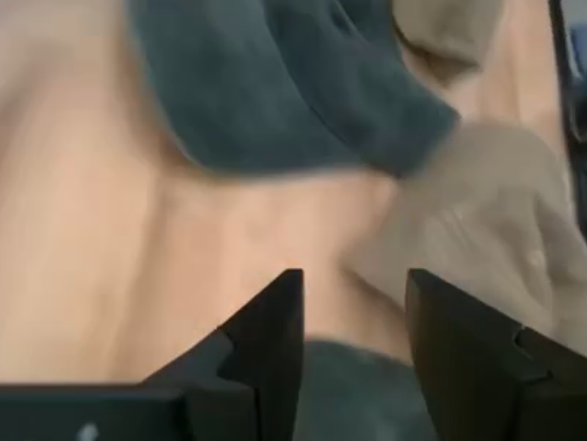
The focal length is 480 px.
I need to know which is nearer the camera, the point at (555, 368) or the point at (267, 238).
the point at (555, 368)

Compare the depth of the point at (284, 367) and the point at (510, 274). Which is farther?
the point at (510, 274)

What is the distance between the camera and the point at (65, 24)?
approximately 0.263 meters

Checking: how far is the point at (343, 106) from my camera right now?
approximately 0.289 meters

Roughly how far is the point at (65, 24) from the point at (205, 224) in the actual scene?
approximately 0.135 meters

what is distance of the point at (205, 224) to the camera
approximately 0.263 meters

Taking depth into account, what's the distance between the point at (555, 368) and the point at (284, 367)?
approximately 0.041 meters

